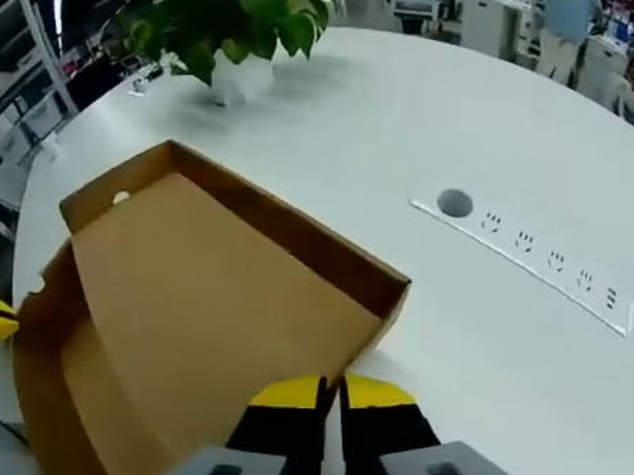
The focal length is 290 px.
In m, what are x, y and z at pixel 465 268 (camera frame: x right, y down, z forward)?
(0.136, 0.028, 0.244)

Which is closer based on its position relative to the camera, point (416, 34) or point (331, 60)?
point (331, 60)

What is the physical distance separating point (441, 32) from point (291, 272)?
3.32 m

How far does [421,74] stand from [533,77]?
30.6 cm

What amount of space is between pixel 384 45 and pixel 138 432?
85.3 centimetres

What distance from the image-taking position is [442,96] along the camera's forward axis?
0.43 meters

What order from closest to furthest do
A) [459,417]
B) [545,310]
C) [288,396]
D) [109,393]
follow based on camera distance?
[288,396] < [109,393] < [459,417] < [545,310]

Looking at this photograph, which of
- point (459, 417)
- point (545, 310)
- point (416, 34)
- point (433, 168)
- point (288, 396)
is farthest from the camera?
point (416, 34)

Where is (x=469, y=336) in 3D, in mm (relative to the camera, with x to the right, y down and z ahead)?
(124, 81, 207)

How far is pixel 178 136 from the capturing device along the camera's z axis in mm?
495

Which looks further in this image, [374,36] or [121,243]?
[374,36]

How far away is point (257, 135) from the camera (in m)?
0.43

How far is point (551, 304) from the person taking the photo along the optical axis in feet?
0.66

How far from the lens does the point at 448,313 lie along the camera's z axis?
0.22 m

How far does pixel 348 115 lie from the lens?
16.69 inches

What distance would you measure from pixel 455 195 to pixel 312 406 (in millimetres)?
281

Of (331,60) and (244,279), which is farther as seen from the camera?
(331,60)

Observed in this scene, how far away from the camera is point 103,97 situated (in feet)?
3.43

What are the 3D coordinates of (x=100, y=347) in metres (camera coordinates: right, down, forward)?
(-0.148, 0.073, 0.149)

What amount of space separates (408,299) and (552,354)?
14.6 cm

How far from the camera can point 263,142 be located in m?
0.42

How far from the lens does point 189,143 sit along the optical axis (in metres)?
0.47

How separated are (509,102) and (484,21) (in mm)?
2448
